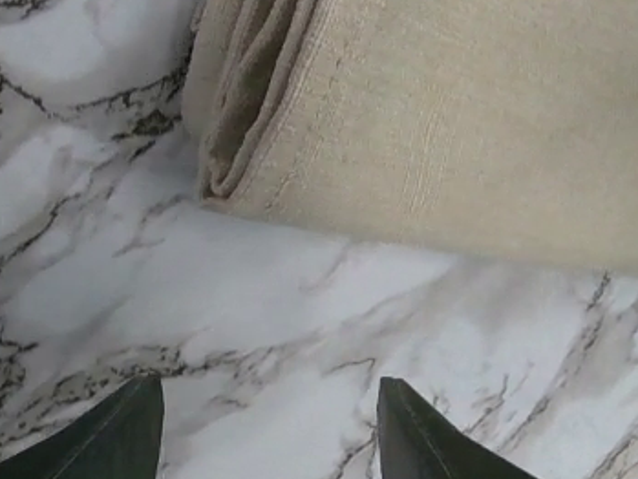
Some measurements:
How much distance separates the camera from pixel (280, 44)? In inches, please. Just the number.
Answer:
5.0
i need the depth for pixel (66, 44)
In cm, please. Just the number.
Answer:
13.4
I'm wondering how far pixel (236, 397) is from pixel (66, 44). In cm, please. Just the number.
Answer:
9.7
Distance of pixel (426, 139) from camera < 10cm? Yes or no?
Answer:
No
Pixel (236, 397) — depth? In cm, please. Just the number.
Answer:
18.7
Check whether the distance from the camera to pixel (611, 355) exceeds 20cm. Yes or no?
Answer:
Yes
